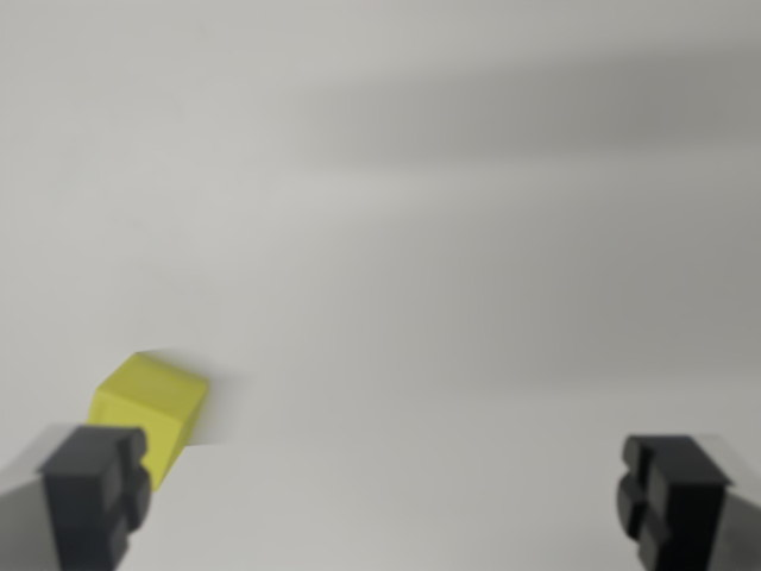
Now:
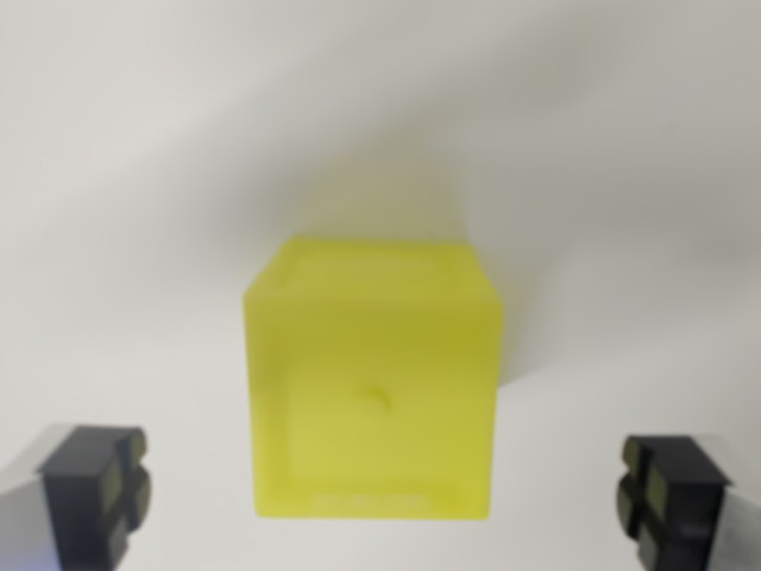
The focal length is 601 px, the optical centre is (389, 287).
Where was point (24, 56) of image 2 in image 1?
[56, 251]
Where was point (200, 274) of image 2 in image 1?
[94, 355]
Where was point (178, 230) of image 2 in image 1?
[92, 335]
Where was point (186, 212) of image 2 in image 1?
[98, 330]
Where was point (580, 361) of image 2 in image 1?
[241, 447]
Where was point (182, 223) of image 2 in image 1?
[95, 333]
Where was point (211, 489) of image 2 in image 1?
hidden
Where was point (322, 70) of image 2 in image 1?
[174, 302]
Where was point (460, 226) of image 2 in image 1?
[209, 377]
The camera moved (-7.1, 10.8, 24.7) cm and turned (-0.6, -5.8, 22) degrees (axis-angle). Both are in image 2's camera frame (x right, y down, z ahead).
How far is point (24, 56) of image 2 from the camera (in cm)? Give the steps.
In image 1: (56, 251)
Lens distortion: small
Without the rotation = (56, 251) rotated by (0.6, 5.8, -22) degrees = (139, 357)
Disparity in y = 357 - 56 = 301 px
Pixels from centre = 357 - 287 = 70 px
Depth = (focal length × move down - pixels from centre × move ahead) / disparity = (601 × 10.8 - 70 × 24.7) / 301 = (6490.8 - 1729) / 301 = 4761.8 / 301 = 15.8 cm
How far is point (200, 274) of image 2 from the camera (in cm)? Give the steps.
In image 1: (94, 355)
Lens distortion: small
Without the rotation = (94, 355) rotated by (0.6, 5.8, -22) degrees = (208, 436)
Disparity in y = 436 - 274 = 162 px
Pixels from centre = 436 - 287 = 149 px
Depth = (focal length × move down - pixels from centre × move ahead) / disparity = (601 × 10.8 - 149 × 24.7) / 162 = (6490.8 - 3680.3) / 162 = 2810.5 / 162 = 17.3 cm
